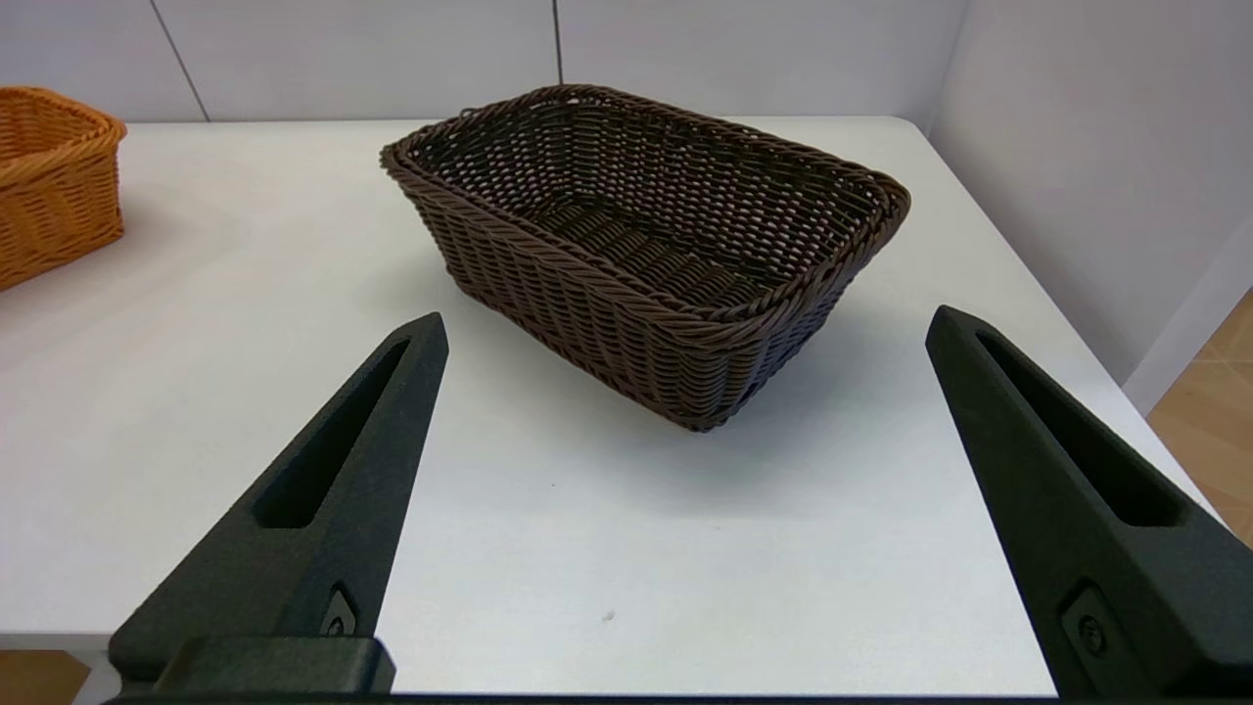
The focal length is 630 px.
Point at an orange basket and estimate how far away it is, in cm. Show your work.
Location: (71, 211)
Edges: (63, 96), (63, 263)
Apparent size = 263 - 96 = 167 px
Real size ≈ 15.7 cm
Distance = focal length × real size / apparent size = 630 × 15.7 / 167 = 59.2 cm
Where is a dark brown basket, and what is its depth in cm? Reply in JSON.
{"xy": [663, 233], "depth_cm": 54.6}
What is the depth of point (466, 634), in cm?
30.6
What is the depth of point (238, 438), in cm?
40.3
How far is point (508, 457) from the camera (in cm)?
38.7
